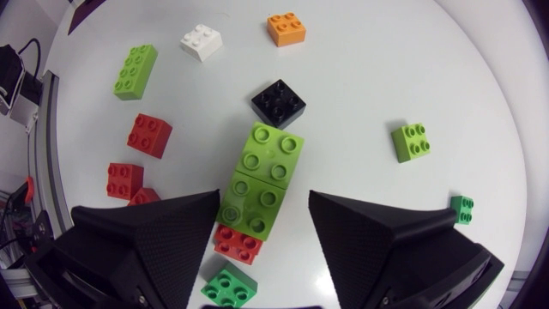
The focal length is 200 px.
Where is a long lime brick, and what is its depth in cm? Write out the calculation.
Position in the image: (271, 150)
Endpoints: (244, 145), (295, 164)
Size in pixels = √((295 − 244)² + (164 − 145)²) = 54 px
Real size ≈ 3.0 cm
Depth = focal length × real size ÷ size in pixels = 200 × 3.0 ÷ 54 = 11.1 cm
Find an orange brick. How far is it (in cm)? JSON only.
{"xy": [285, 27], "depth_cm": 17.0}
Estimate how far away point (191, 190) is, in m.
0.151
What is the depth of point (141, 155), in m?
0.158
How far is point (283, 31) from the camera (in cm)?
17.0
